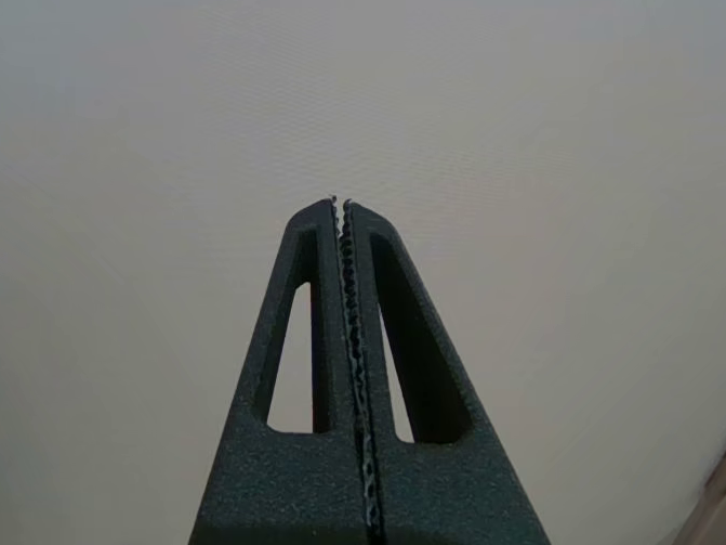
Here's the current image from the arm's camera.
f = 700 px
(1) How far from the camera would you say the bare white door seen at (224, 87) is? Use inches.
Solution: 18.0 in
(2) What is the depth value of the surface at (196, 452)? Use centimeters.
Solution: 69.3 cm
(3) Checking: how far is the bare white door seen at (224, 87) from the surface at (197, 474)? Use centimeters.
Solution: 43.2 cm
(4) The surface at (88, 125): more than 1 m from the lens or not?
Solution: no
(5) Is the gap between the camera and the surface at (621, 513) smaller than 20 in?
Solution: no
